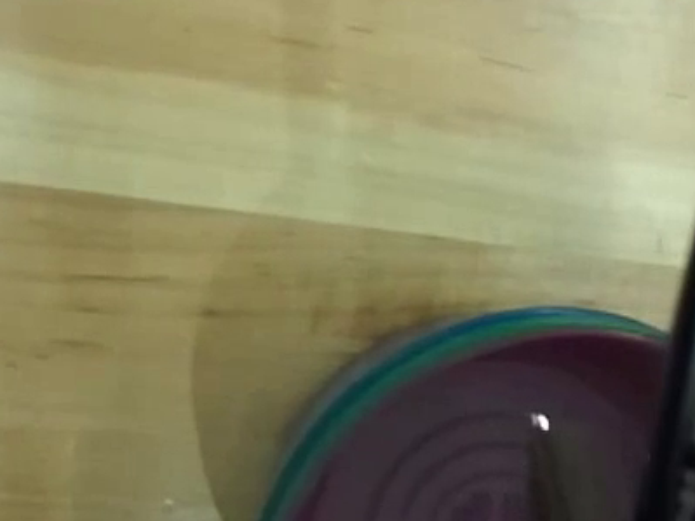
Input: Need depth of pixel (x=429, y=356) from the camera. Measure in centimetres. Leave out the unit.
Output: 24.7
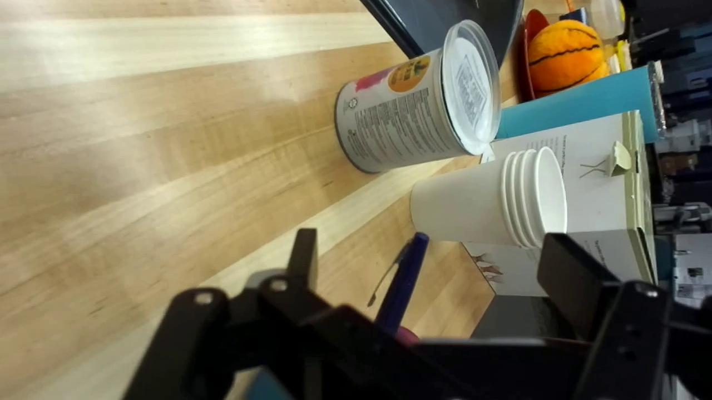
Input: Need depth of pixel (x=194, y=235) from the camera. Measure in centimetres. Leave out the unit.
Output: 20.7
